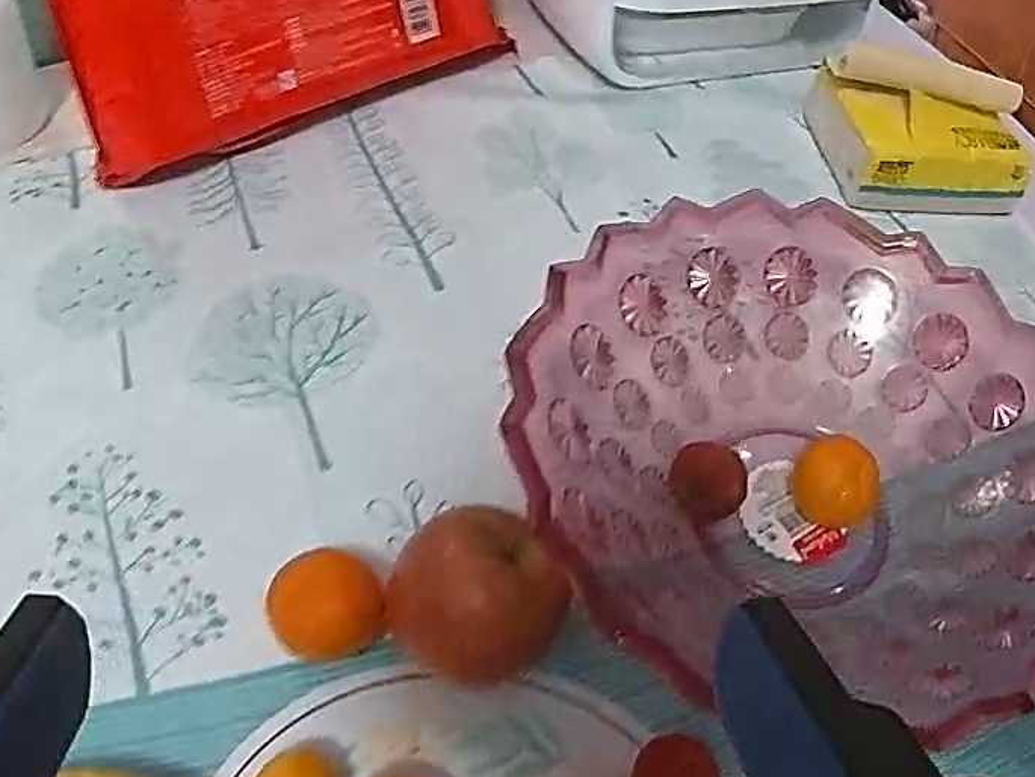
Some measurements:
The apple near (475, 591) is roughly 64 mm across.
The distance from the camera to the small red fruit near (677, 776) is 295 mm.
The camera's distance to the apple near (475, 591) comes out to 318 mm.
